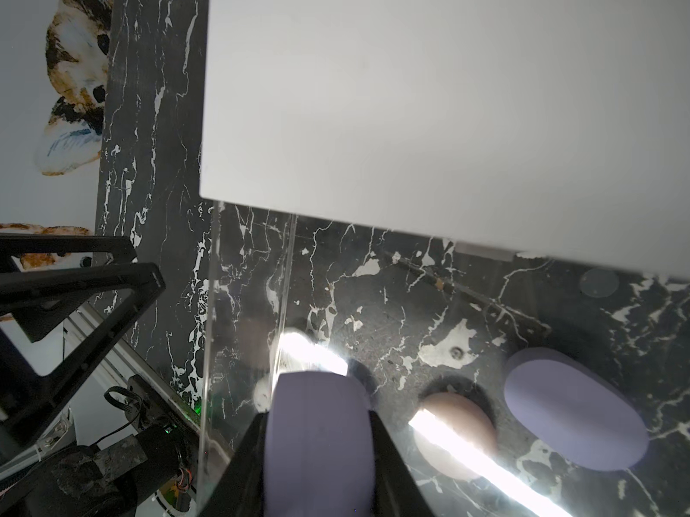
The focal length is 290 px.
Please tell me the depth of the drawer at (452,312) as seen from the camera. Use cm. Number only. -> 20.0
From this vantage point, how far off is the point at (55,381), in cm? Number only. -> 10.8
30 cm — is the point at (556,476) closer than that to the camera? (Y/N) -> Y
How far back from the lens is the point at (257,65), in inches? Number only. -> 2.8
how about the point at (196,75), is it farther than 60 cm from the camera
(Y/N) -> N
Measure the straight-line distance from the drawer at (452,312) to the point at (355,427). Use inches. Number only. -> 5.6
